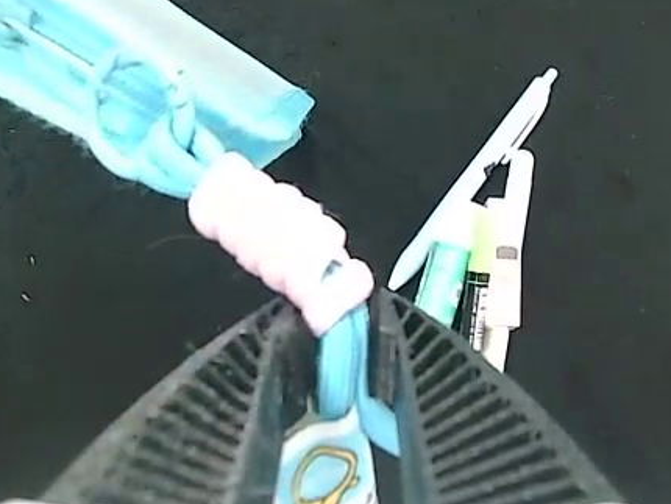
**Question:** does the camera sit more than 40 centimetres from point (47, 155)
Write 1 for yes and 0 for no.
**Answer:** 0

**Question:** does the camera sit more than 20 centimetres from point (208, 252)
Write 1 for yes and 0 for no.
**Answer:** 1

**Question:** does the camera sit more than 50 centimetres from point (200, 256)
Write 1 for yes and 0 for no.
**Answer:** 0

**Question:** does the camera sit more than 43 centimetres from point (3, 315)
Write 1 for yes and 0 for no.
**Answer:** 0

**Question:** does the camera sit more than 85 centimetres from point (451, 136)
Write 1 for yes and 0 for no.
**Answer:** 0

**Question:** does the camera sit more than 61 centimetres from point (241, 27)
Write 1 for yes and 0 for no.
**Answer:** 0

